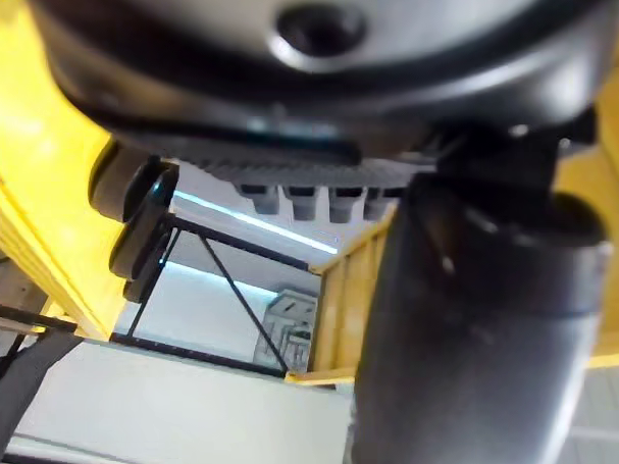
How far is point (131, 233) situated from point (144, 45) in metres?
0.749

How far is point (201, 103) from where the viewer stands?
0.154ft

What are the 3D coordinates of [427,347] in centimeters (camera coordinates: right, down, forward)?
(2.1, 2.0, 5.1)

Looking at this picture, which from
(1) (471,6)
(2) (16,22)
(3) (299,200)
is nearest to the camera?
(1) (471,6)

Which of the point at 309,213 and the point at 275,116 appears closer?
the point at 275,116

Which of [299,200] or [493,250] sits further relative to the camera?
[299,200]

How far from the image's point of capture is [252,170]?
0.070 meters

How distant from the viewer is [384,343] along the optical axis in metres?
0.059

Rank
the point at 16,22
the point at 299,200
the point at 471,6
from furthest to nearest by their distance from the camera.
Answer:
the point at 16,22
the point at 299,200
the point at 471,6

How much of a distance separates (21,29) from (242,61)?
0.233m

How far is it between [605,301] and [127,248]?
2.548 feet

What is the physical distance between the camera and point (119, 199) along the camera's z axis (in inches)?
17.86

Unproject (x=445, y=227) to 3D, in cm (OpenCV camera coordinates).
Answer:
(2.2, -0.1, 4.8)

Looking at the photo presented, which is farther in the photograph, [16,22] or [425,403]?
[16,22]

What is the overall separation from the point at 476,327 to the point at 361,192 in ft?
0.250

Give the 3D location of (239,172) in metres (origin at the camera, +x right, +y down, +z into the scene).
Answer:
(-0.016, -0.013, 0.072)

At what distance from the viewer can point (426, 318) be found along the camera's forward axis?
0.168 feet

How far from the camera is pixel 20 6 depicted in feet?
0.582

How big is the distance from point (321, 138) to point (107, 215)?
0.528 m

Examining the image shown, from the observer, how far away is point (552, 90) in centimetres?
4.2

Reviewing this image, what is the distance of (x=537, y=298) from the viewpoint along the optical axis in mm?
42

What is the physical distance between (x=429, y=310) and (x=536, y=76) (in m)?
0.037

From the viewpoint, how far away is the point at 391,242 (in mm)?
61
